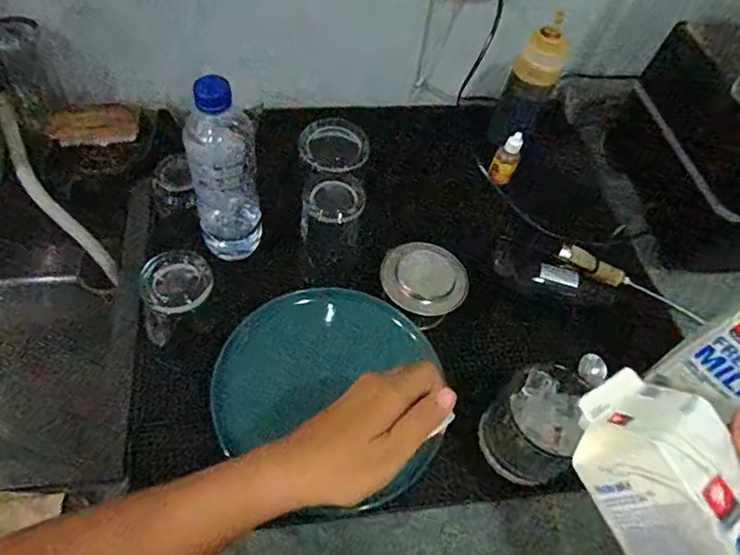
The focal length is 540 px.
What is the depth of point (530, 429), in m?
0.454
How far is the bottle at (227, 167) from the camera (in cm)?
56.1
